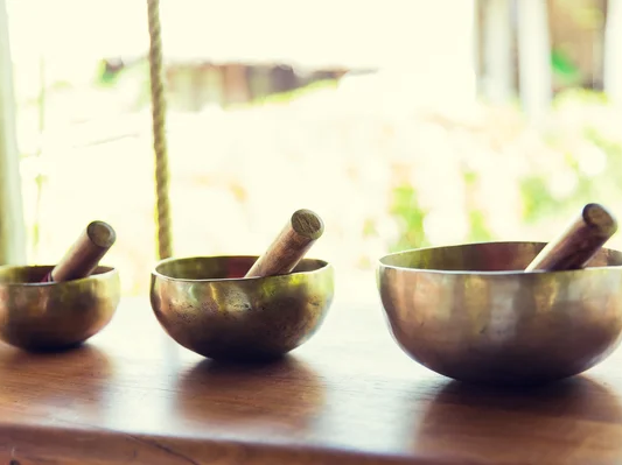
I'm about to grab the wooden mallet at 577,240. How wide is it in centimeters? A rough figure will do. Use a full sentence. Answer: The estimated width of the wooden mallet at 577,240 is 3 cm.
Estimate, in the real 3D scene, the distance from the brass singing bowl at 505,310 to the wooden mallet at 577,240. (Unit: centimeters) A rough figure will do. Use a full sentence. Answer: The real-world distance between the brass singing bowl at 505,310 and the wooden mallet at 577,240 is approximately 7 cm.
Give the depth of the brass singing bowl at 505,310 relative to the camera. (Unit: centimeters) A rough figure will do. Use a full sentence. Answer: In this image, the depth of the brass singing bowl at 505,310 is roughly 81 cm.
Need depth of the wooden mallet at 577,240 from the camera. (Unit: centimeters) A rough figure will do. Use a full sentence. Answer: From the look of it, the wooden mallet at 577,240 is 82 cm from the camera.
